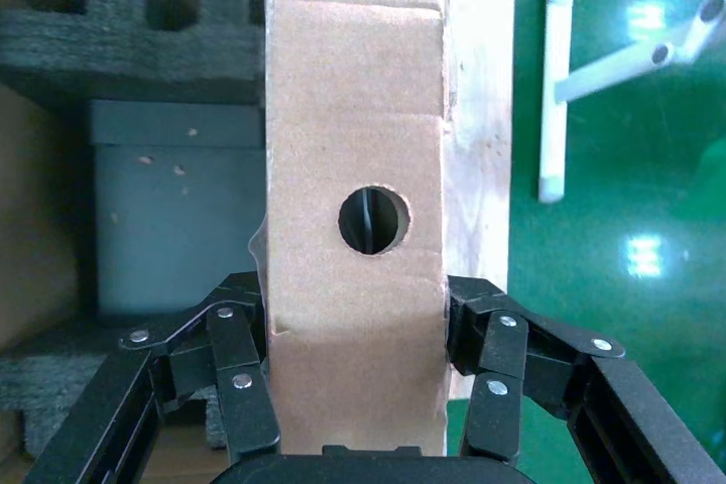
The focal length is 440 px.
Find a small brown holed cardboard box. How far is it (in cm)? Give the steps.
Position in the image: (355, 86)
Edge pixels: (267, 227), (440, 226)
Apparent size = √((440 - 267)² + (227 - 226)²) = 173 px
Physical size ≈ 4.7 cm
Distance from the camera = focal length · physical size / apparent size = 440 · 4.7 / 173 = 12.0 cm
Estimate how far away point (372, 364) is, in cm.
12.1
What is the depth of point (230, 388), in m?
0.089
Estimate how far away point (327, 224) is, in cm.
11.8
